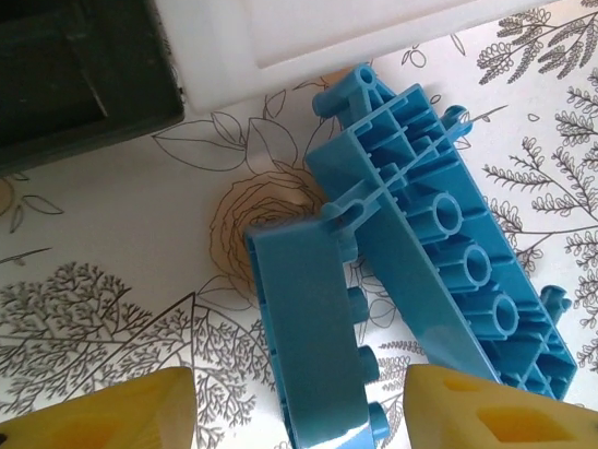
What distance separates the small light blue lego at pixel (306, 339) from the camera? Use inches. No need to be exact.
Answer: 4
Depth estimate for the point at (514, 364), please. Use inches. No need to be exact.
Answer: 5
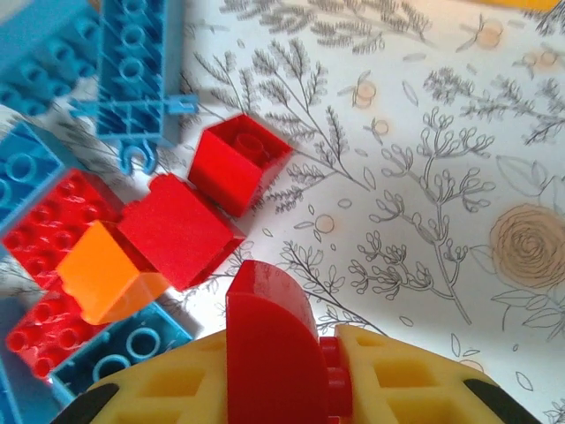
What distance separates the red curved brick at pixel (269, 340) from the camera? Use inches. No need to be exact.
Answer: 3
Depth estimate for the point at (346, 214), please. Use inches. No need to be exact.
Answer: 7
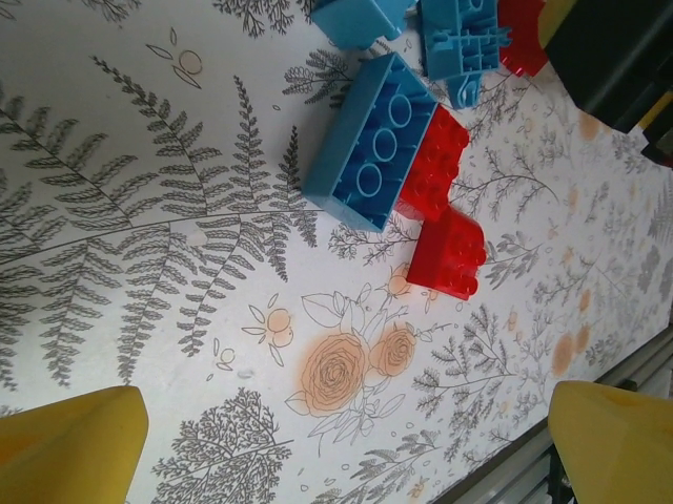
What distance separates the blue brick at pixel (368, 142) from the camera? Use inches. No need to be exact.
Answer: 6
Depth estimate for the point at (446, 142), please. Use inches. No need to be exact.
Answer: 7
